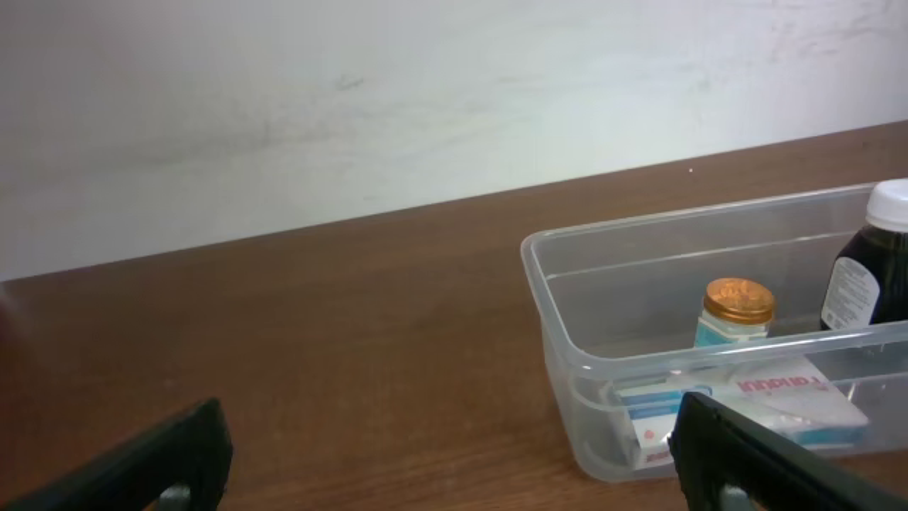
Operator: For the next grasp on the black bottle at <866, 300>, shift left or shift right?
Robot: Right
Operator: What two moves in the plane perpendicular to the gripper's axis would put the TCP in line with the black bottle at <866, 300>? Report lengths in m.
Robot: 0.258 m right / 0.078 m down
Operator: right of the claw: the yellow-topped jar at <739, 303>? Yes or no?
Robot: Yes
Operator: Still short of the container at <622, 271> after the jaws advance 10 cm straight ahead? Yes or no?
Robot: Yes
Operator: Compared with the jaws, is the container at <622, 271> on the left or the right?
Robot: Right
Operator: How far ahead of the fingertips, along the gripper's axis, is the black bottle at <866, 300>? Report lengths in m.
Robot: Approximately 0.175 m
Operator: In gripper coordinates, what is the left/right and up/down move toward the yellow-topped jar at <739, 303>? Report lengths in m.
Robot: 0.186 m right / 0.087 m down
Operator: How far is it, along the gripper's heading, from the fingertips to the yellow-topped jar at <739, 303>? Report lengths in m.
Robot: Approximately 0.185 m
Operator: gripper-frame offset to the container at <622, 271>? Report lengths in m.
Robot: 0.118 m right / 0.080 m down / 0.217 m forward
